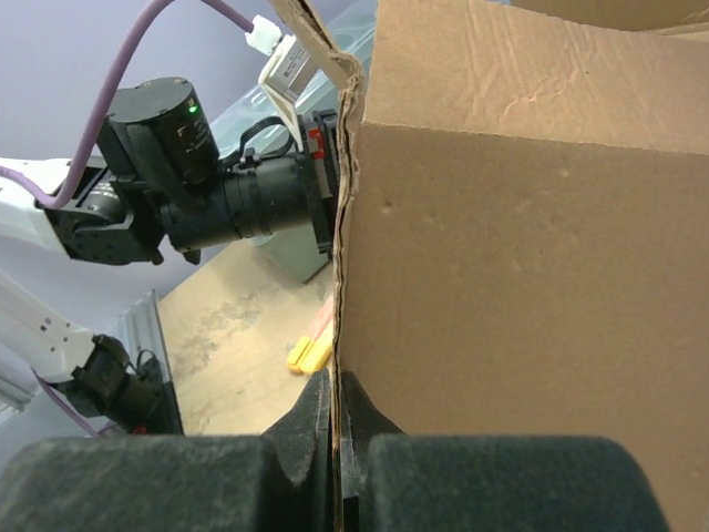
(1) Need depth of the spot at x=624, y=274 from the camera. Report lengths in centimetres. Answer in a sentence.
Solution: In camera coordinates, the spot at x=624, y=274 has a depth of 15.7 cm.
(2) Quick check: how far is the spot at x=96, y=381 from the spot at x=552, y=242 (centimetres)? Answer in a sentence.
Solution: The spot at x=96, y=381 and the spot at x=552, y=242 are 58.9 cm apart.
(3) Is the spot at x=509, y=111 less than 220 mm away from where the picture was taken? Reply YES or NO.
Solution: YES
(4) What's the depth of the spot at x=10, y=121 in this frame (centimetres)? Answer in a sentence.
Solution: The estimated depth of the spot at x=10, y=121 from the camera is 69.3 cm.
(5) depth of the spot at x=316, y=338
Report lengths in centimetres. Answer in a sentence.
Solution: The depth of the spot at x=316, y=338 is 60.5 cm.
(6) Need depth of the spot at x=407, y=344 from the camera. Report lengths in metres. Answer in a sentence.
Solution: The spot at x=407, y=344 has a depth from the camera of 0.154 m.
